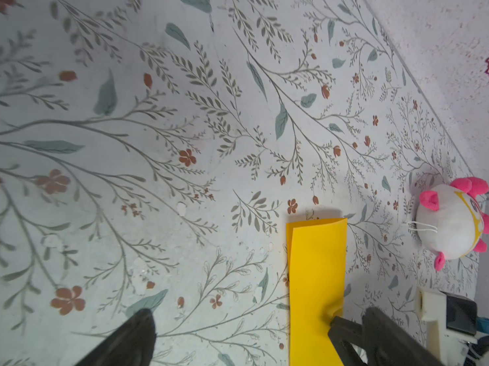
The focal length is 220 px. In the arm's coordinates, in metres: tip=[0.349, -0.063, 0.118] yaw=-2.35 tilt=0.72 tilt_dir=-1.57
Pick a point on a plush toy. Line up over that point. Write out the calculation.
Plush toy: pixel (451, 222)
Spot straight below the gripper: (188, 259)
Offset right in the picture ≈ 0.402 m
Offset up in the picture ≈ 0.012 m
Picture right, in the arm's axes = (cos(yaw), sin(yaw)) = (cos(-2.35), sin(-2.35)) = (-0.703, -0.711)
Picture up, in the arm's axes = (-sin(yaw), cos(yaw)) = (0.711, -0.703)
Move = offset right × picture right + offset up × picture up = 0.402 × (-0.703, -0.711) + 0.012 × (0.711, -0.703) = (-0.274, -0.294) m
New position = tip + move = (0.349, -0.063) + (-0.274, -0.294) = (0.075, -0.357) m
Distance to move = √((-0.274)² + (-0.294)²) = 0.402 m
Lined up before moving (within 0.02 m)? 0.402 ≥ 0.02, so no
